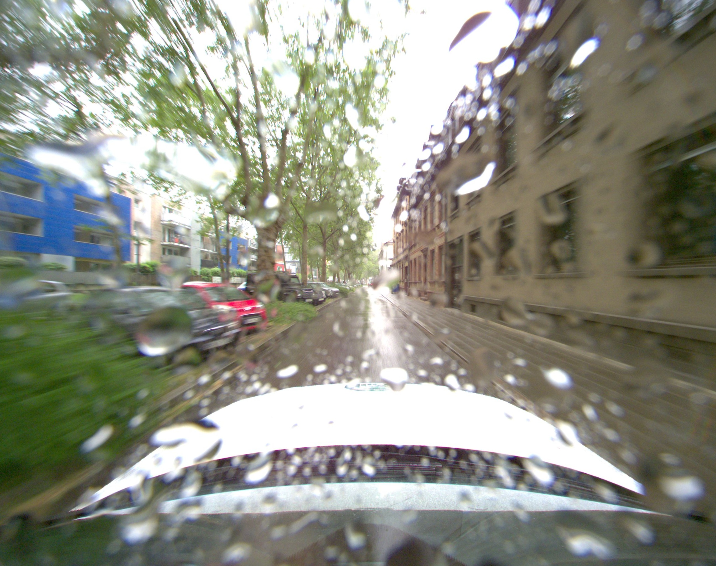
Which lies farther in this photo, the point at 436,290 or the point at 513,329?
the point at 436,290

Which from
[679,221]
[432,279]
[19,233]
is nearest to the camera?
[679,221]

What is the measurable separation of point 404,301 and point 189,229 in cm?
3561

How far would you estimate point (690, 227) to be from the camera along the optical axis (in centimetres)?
391

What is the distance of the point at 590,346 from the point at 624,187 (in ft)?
9.58

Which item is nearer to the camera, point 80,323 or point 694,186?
point 80,323

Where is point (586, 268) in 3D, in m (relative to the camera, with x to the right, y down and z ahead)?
(4.50, -0.26, 5.38)

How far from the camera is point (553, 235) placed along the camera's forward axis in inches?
263

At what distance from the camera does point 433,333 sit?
7971mm

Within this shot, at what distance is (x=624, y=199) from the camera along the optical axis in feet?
15.0

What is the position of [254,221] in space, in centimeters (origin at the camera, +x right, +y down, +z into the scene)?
(-449, -244, 1109)

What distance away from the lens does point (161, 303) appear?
6254mm

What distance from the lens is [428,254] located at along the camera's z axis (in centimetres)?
1899

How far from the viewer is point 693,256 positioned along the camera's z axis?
3.81 metres

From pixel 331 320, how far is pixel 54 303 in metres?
8.43

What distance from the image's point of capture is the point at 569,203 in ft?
20.0

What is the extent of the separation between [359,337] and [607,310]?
5.47m

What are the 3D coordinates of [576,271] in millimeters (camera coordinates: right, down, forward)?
(4466, -210, 5603)

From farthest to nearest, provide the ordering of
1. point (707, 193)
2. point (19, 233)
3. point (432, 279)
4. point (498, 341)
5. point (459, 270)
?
point (19, 233)
point (432, 279)
point (459, 270)
point (498, 341)
point (707, 193)

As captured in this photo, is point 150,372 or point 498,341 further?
point 498,341

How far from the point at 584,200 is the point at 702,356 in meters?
3.24

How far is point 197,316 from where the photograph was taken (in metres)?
5.58

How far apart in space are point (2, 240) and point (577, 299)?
33.3 meters
